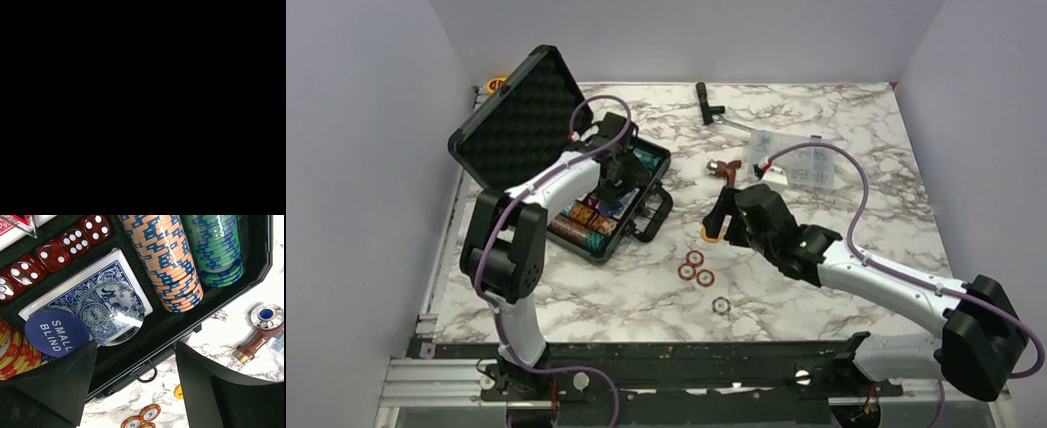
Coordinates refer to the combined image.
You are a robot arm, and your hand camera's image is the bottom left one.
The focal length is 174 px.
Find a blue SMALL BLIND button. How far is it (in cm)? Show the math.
Position in the image: (55, 332)
Edge pixels: (33, 345), (77, 317)
Size in the image = sqrt((77 - 33)^2 + (345 - 317)^2) = 52 px
Real size: about 4.2 cm
Distance = focal length * real size / size in the image = 174 * 4.2 / 52 = 14.1 cm
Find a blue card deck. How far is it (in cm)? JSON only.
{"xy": [129, 285], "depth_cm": 14.2}
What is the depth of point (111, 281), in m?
0.135
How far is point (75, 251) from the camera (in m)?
0.121
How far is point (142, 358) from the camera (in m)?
0.159
